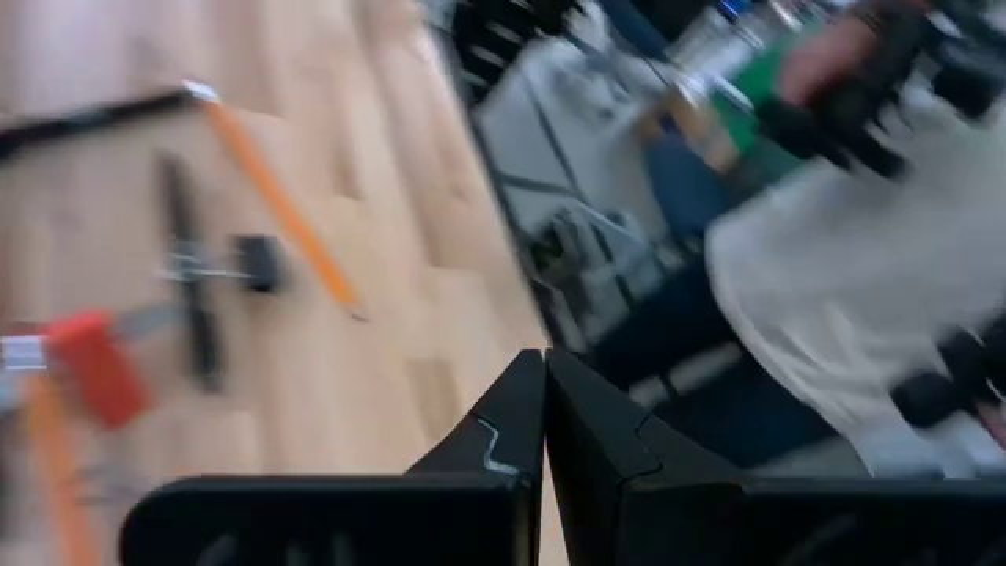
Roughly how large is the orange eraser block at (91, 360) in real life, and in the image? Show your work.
Physical size ≈ 5.0 cm
Endpoints: (72, 319), (122, 425)
Size in the image = √((122 − 72)² + (425 − 319)²) = 117 px
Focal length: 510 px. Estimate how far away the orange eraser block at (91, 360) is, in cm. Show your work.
Depth = focal length × physical size / size in the image = 510 × 5.0 / 117 = 21.8 cm
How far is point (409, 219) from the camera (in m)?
0.39
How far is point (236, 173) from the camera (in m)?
0.31
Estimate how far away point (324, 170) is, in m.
0.36
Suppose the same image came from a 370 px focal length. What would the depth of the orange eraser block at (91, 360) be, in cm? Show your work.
Depth = focal length × physical size / size in the image = 370 × 5.0 / 117 = 15.8 cm
